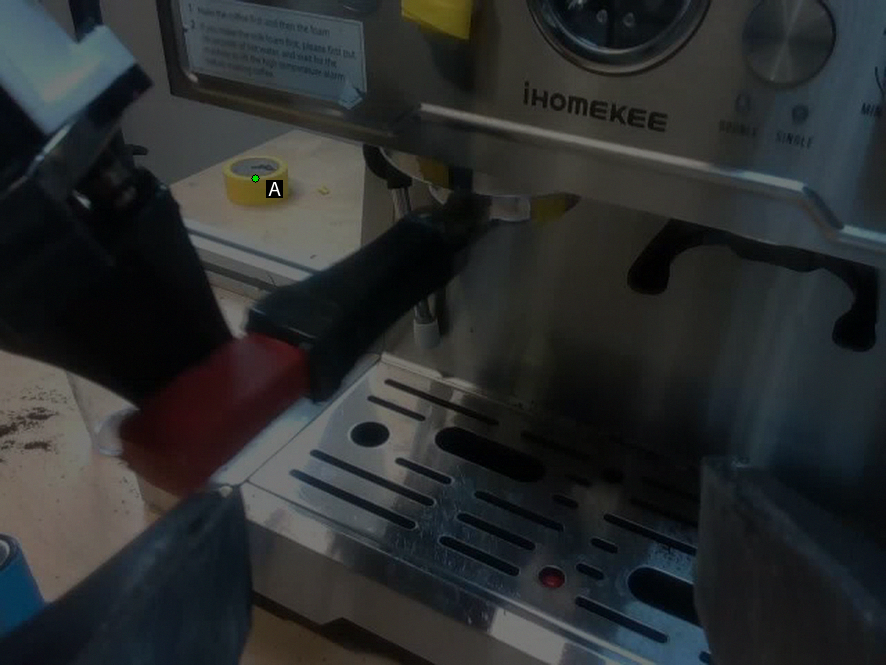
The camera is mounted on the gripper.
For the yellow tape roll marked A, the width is 0.052 m.
